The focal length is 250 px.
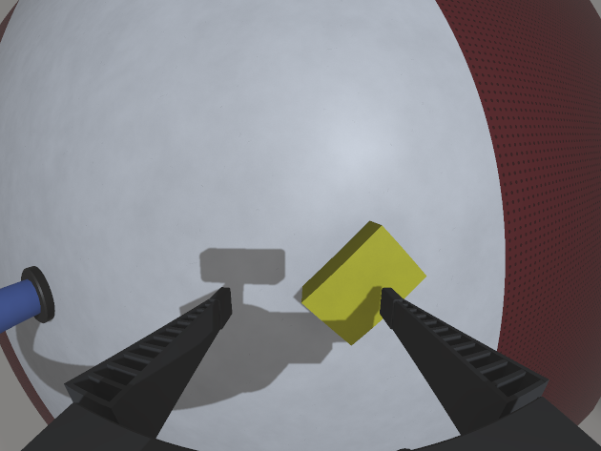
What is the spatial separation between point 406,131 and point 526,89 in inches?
56.68

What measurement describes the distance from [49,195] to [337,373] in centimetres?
41.6

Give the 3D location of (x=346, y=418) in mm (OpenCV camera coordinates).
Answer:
(53, 223, 223)

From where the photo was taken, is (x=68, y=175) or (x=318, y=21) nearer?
(x=318, y=21)

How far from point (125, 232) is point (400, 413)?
0.369 metres

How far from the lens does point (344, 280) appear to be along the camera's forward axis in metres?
0.167

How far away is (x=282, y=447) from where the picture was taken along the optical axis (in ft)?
0.762

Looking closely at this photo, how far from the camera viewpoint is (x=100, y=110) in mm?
193

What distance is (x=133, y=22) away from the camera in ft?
0.588

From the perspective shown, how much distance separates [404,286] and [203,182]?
0.597ft

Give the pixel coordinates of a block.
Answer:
(361,282)

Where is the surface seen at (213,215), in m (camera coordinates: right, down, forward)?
(-0.074, -0.008, 0.201)

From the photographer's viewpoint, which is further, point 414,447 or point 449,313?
point 414,447

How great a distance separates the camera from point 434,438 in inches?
8.97

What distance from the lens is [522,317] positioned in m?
0.925

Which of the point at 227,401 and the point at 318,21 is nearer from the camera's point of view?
the point at 318,21

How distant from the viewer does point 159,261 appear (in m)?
0.208

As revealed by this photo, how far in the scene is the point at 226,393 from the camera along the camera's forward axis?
0.223 m
